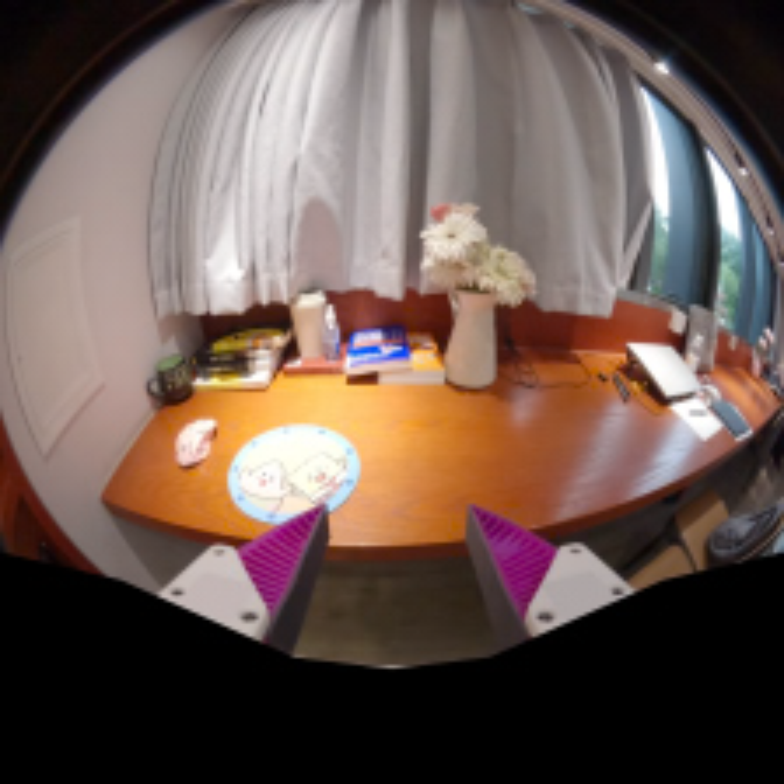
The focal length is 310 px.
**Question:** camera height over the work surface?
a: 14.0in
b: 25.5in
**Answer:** a

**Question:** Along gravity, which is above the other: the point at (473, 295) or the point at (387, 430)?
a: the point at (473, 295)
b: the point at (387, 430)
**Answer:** a

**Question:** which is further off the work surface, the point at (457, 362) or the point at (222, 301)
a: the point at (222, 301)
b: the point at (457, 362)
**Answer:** a

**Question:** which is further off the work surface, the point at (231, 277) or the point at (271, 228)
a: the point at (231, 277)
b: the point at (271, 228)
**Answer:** b

